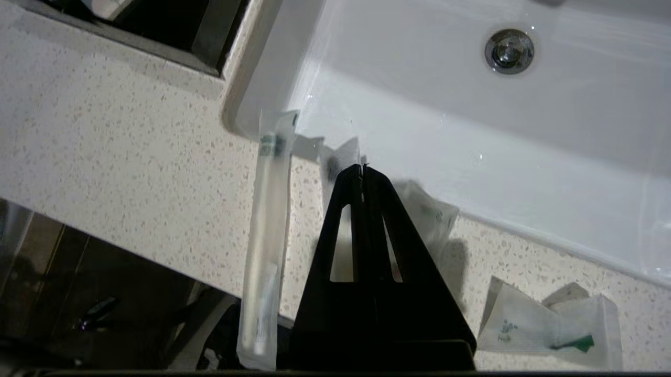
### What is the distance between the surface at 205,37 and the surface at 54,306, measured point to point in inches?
26.3

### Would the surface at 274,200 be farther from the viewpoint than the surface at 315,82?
No.

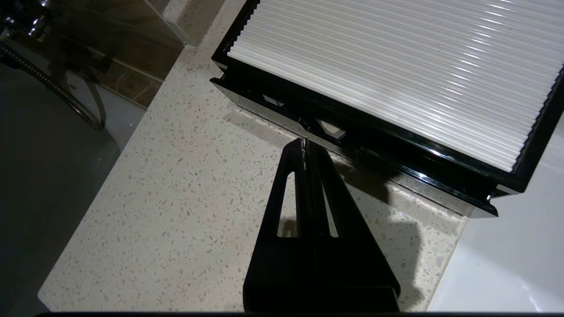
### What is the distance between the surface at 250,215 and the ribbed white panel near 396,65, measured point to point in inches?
6.5

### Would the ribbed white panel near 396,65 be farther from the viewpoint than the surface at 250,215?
No.

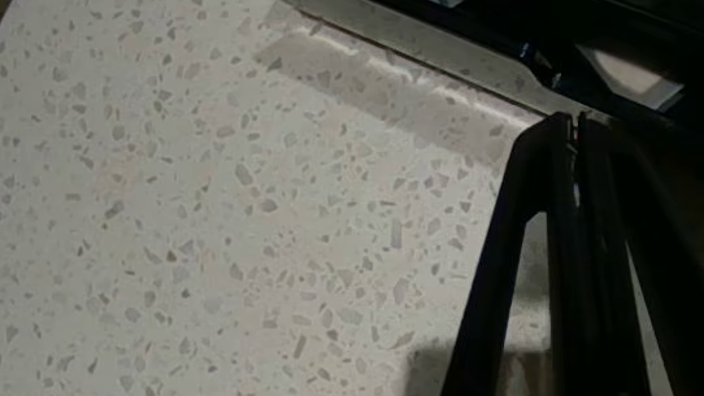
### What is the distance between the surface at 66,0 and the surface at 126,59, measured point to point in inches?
1.2

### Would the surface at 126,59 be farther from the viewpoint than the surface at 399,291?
Yes.

